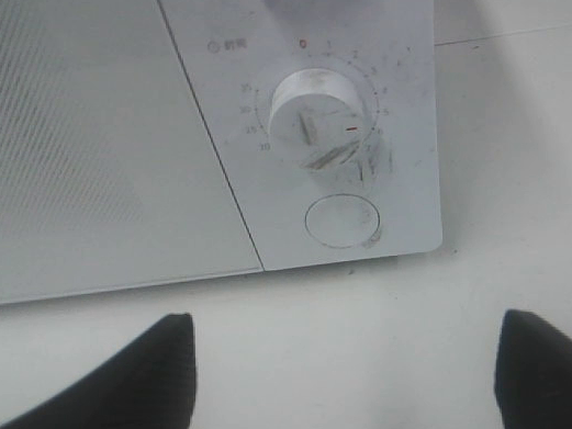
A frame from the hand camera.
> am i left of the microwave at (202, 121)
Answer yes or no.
No.
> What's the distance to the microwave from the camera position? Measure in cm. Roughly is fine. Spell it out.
Twenty-two centimetres.
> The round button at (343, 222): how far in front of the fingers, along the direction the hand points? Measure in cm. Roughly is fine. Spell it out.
Fourteen centimetres.
